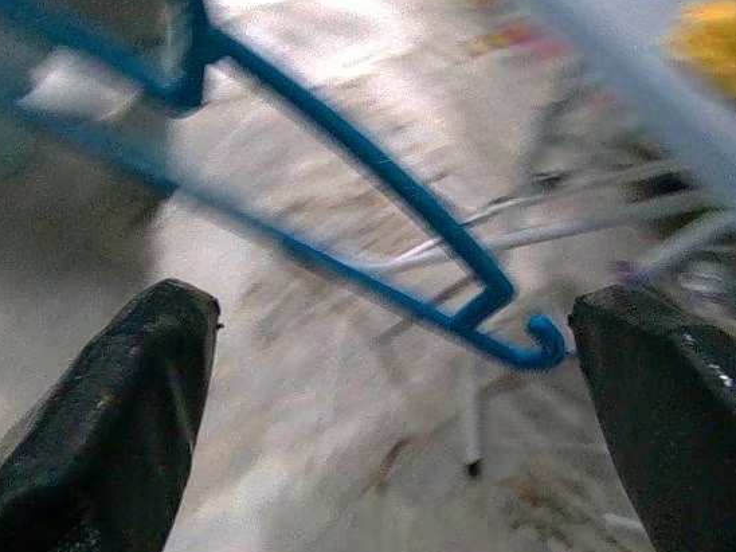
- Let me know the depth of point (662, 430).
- 0.074 m.
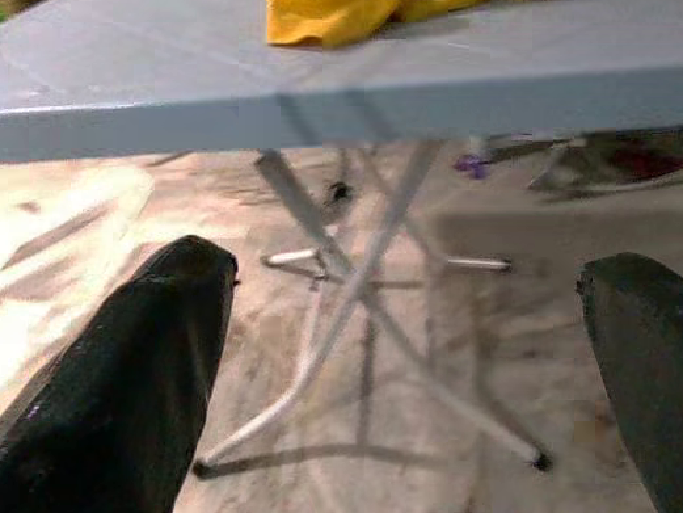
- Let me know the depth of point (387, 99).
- 0.341 m.
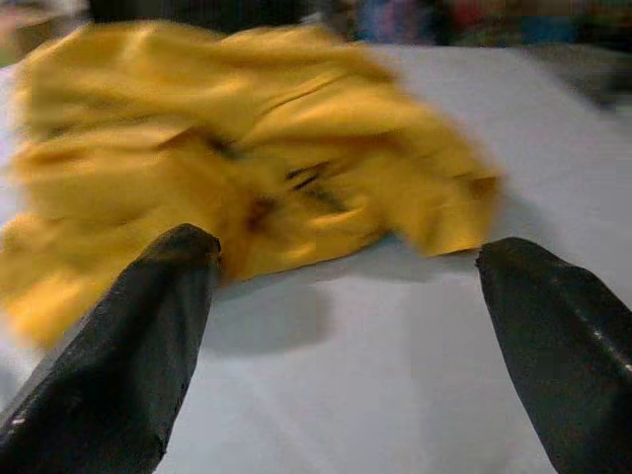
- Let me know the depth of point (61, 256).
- 0.154 m.
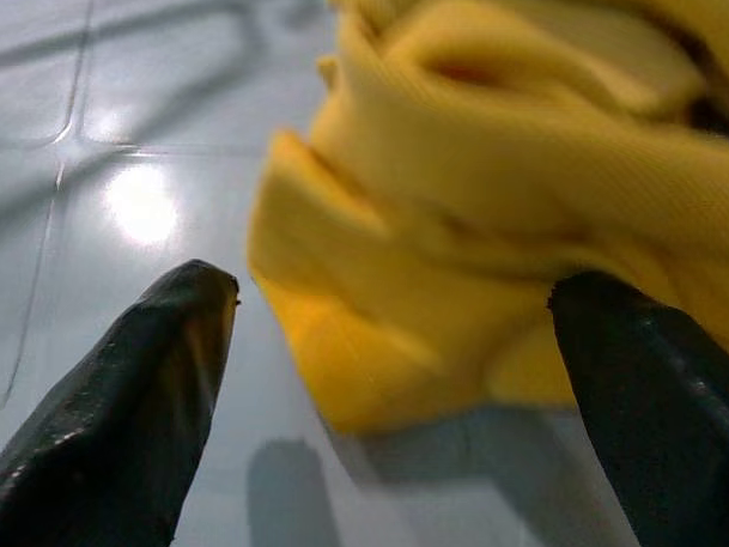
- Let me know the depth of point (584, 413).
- 0.088 m.
